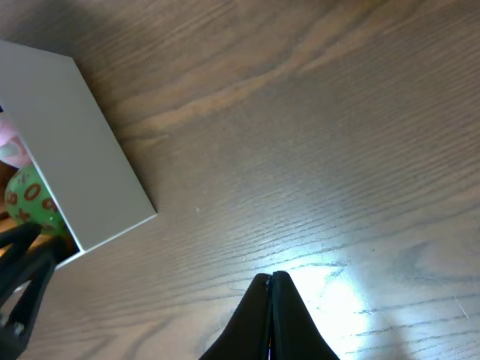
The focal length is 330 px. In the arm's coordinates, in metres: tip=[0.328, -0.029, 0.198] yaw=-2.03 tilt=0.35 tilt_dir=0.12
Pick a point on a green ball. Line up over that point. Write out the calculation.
Green ball: pixel (31, 208)
Spot straight below the gripper: (315, 186)
Gap right in the image ≈ -0.225 m
Gap up in the image ≈ -0.014 m
Image right, in the arm's axes = (cos(yaw), sin(yaw)) = (cos(-2.03), sin(-2.03)) = (-0.443, -0.896)
Image up, in the arm's axes = (-sin(yaw), cos(yaw)) = (0.896, -0.443)
Move = gap right × image right + gap up × image up = -0.225 × (-0.443, -0.896) + (-0.014) × (0.896, -0.443) = (0.087, 0.208) m
New position = tip + move = (0.328, -0.029) + (0.087, 0.208) = (0.415, 0.179) m
Distance to move = √(0.087² + 0.208²) = 0.225 m
Lined up already (within 0.02 m)? 0.225 ≥ 0.02, so no
